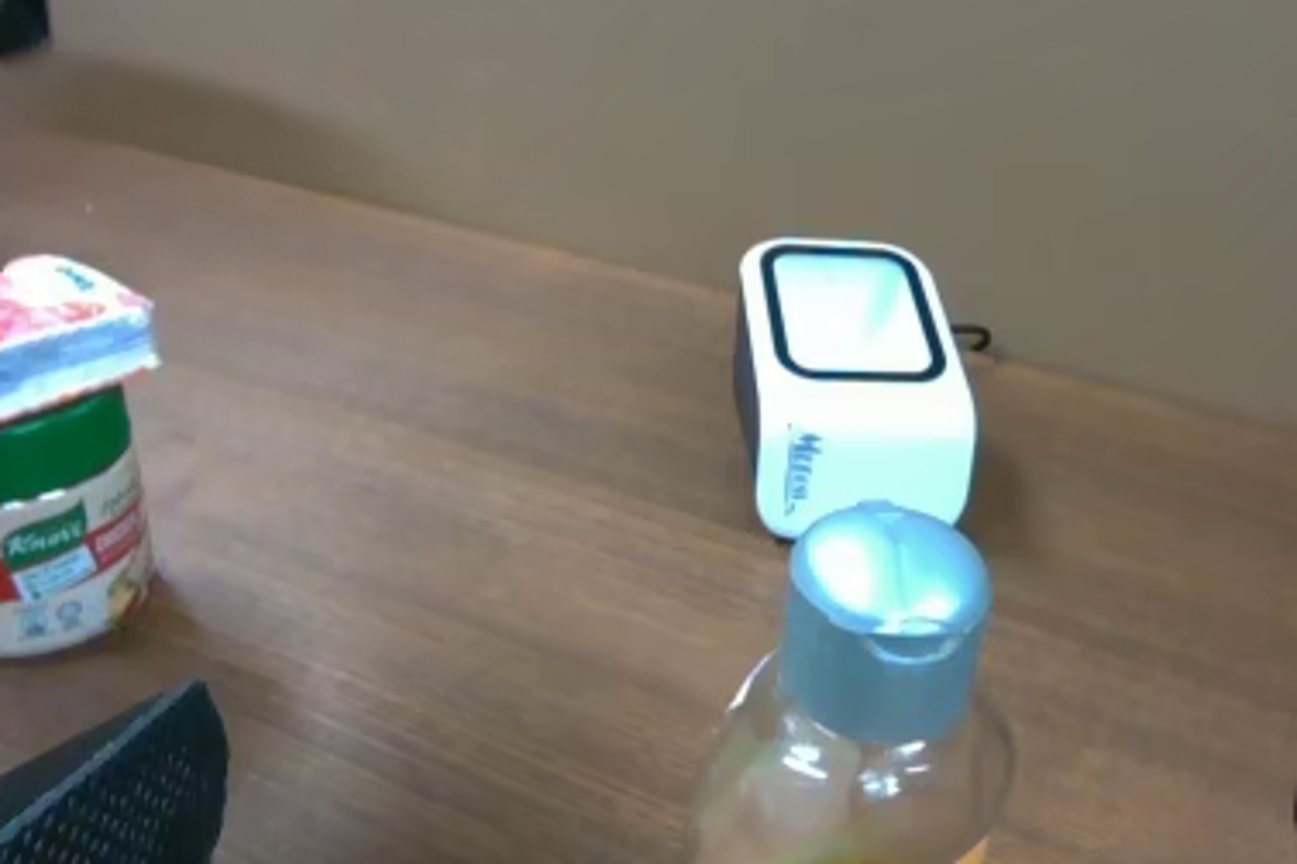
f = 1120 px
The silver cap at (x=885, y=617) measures 29 millimetres across.
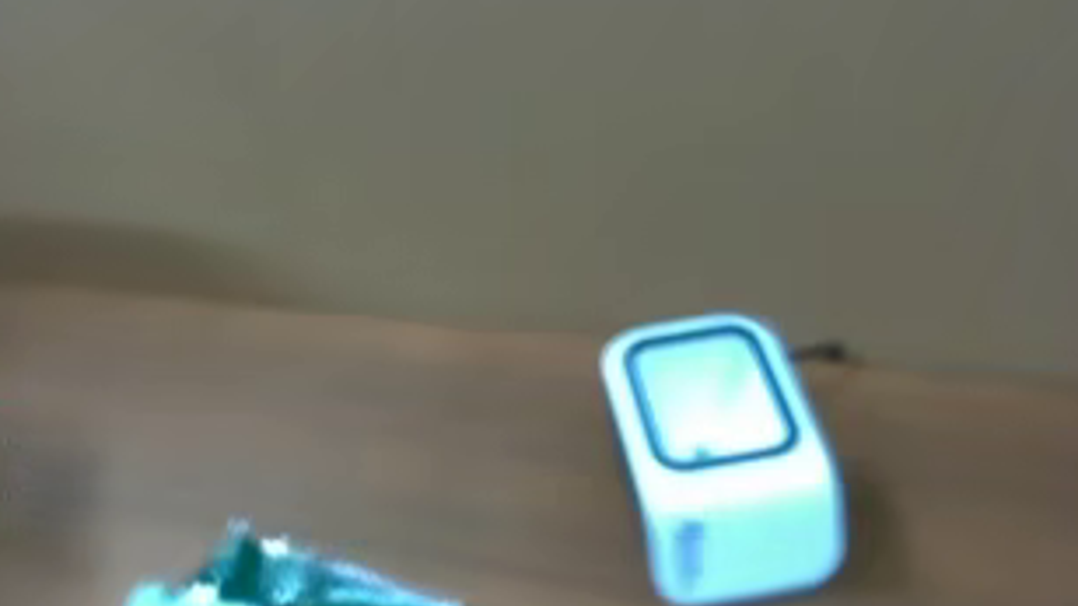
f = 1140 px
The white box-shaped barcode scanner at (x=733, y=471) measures 94 millimetres across.
